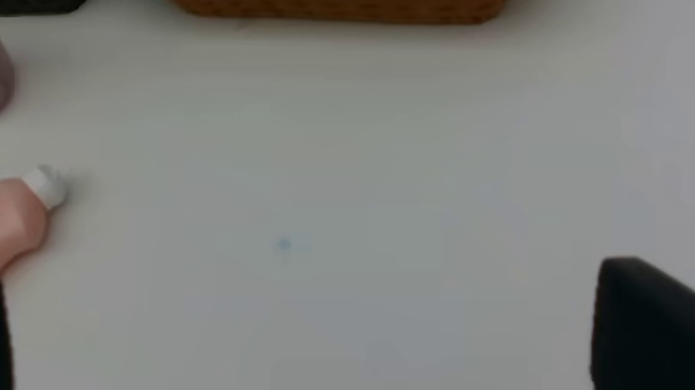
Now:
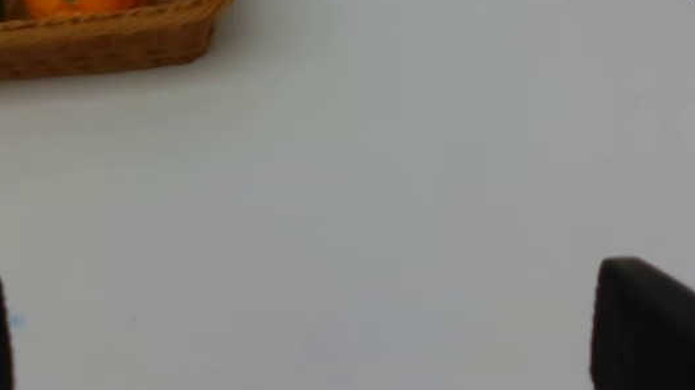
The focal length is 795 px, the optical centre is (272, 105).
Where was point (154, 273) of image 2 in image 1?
[417, 225]
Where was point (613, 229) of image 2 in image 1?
out of view
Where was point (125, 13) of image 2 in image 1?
out of view
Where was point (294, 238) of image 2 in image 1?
[570, 222]
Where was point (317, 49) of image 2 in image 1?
[623, 27]
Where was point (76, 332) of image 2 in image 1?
[337, 264]
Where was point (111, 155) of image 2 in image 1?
[389, 104]
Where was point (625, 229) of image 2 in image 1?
out of view
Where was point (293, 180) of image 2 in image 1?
[577, 161]
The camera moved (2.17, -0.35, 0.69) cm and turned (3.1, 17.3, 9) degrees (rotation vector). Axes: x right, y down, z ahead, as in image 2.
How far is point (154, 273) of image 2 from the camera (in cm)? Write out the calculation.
Match in image 1: (417, 225)
Lens distortion: small
With the camera's turn undone = (417, 225) rotated by (-3.1, -17.3, -9) degrees = (196, 262)
Parallax in x = 196 - 154 = 42 px
Pixels from centre = 196 - 272 = -76 px
Depth = (focal length * move right - pixels from centre * move ahead) / parallax = (795 * 2.17 - (-76) * 0.69) / 42 = (1725.15 - (-52.44)) / 42 = 1777.59 / 42 = 42.3 cm
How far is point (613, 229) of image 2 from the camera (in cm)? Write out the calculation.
Match in image 1: out of view, so can't triangulate
Estimated depth: about 41.9 cm
